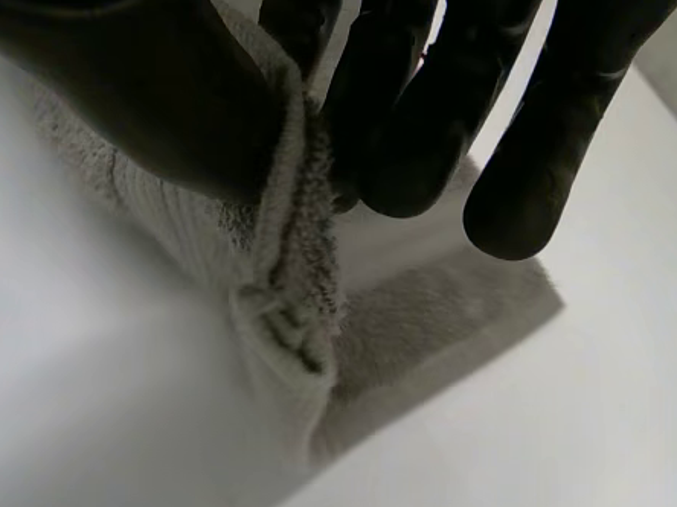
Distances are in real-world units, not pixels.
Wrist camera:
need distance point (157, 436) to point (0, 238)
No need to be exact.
Approximately 10 cm
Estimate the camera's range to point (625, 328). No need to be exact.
Approximately 43 cm
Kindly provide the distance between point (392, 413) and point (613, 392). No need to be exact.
Approximately 18 cm
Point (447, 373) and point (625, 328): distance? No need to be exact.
Approximately 18 cm
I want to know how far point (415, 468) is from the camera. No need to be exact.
Approximately 29 cm
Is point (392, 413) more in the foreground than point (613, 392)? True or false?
True
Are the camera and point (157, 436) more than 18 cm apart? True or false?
True
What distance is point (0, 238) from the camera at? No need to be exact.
Approximately 23 cm
